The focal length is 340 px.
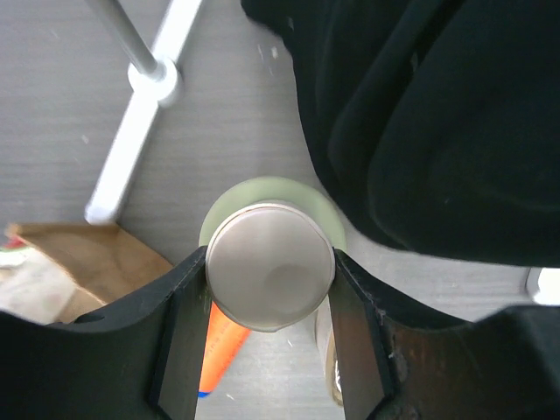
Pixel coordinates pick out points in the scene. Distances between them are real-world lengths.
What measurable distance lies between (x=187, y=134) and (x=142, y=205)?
10.3 cm

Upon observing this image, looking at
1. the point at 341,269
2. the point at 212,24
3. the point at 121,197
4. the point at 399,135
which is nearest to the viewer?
the point at 341,269

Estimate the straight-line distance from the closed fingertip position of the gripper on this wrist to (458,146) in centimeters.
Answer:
10.5

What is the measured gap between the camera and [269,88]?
42.3 centimetres

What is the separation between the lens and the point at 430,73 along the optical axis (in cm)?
15.8

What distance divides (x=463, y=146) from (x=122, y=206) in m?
0.378

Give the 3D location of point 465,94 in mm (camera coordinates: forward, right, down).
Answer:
(148, 83, -52)

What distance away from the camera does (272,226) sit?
12.3 cm

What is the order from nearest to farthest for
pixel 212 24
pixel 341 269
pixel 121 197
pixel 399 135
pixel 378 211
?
pixel 341 269
pixel 399 135
pixel 378 211
pixel 121 197
pixel 212 24

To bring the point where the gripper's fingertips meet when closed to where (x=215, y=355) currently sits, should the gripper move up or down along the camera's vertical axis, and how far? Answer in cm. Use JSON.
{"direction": "down", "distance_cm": 12.9}

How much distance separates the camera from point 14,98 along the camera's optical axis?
16.98 inches

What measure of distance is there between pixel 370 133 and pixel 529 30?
13.8 cm

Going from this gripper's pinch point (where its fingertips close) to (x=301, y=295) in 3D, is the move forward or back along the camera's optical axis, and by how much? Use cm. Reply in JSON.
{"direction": "back", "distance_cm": 2.2}

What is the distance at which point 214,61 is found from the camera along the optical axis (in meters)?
0.426

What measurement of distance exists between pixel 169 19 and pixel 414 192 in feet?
1.189

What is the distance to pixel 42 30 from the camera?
434 millimetres

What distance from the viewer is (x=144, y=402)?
73 mm

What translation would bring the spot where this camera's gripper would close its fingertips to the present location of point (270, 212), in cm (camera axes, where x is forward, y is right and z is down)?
(-2.8, 0.1, -1.8)

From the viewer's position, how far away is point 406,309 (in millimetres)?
81

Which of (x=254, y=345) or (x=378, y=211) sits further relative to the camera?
(x=254, y=345)

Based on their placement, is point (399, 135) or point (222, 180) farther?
point (222, 180)

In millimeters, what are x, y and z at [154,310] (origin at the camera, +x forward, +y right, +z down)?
(80, -28, 23)

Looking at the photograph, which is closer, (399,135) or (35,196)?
(399,135)

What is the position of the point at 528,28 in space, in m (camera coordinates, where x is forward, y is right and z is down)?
(0.116, 0.086, -0.063)

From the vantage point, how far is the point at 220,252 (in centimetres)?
12.5

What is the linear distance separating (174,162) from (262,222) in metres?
0.329

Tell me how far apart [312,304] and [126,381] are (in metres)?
0.076
